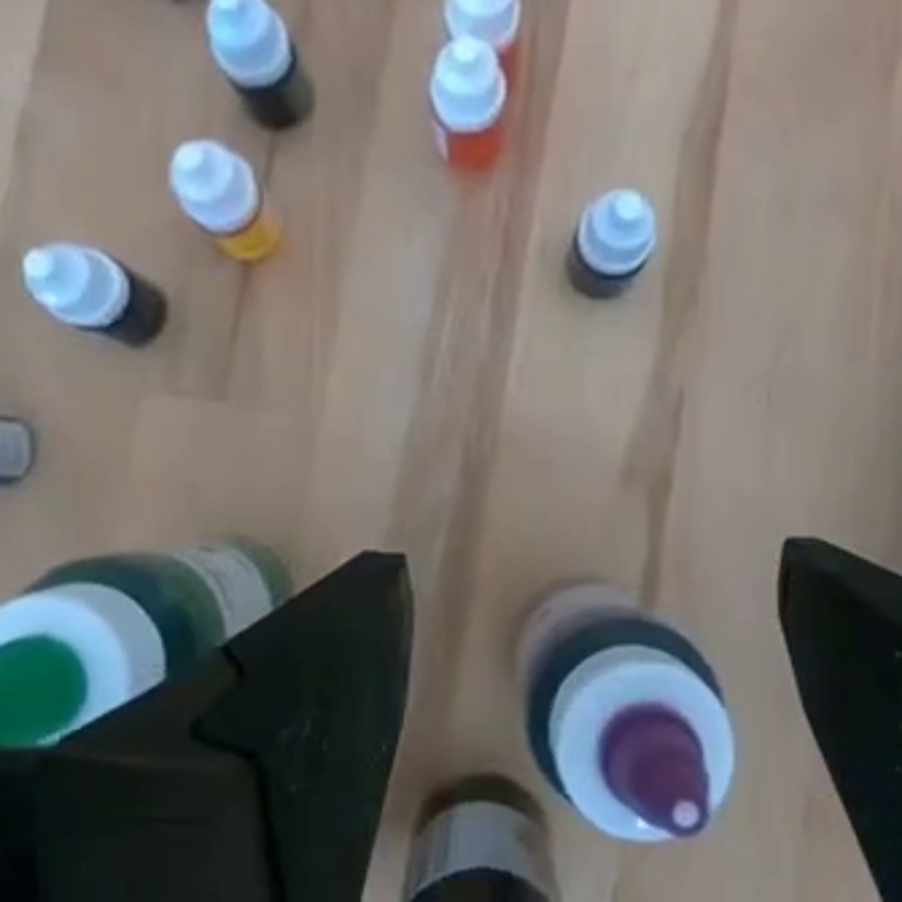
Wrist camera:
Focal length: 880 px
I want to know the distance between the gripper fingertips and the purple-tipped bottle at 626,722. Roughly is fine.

about 0.03 m

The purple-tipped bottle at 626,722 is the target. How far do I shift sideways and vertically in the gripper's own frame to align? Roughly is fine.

right 0.01 m and down 0.03 m

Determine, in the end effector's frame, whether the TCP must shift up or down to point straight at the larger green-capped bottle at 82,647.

down

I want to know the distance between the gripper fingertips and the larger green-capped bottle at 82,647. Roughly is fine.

about 0.08 m

